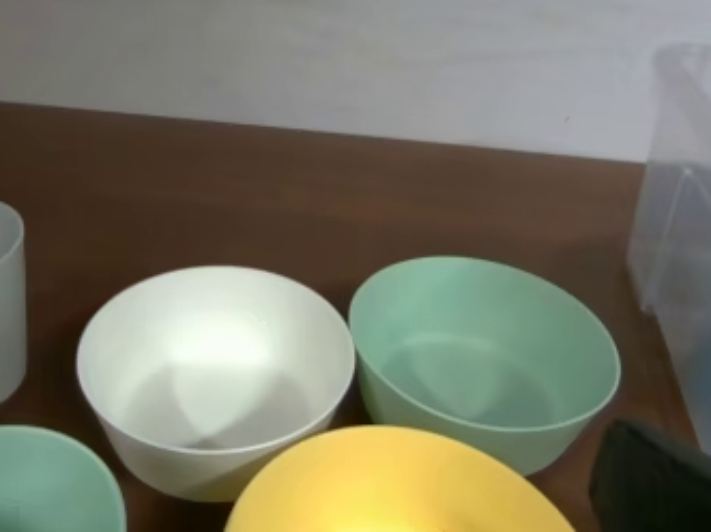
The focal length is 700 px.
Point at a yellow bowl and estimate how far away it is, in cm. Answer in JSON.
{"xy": [383, 511], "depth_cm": 26.6}
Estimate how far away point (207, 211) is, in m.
0.501
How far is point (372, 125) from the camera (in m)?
0.622
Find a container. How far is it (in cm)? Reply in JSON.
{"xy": [215, 361], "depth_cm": 35.3}
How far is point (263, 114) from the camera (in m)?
0.634
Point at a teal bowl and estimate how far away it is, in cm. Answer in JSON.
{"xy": [488, 357], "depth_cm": 36.6}
